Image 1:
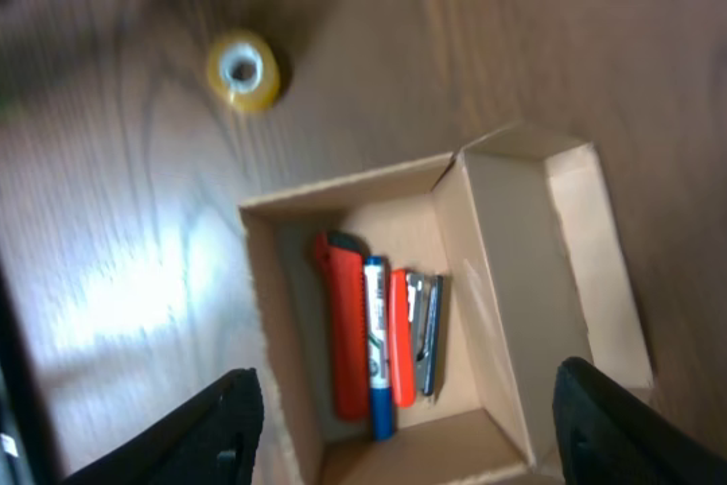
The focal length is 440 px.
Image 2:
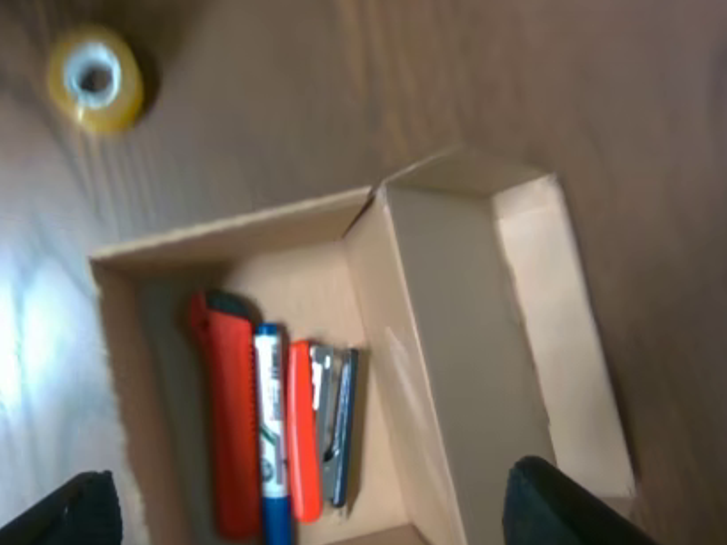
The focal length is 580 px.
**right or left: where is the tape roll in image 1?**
Left.

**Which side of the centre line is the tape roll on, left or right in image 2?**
Left.

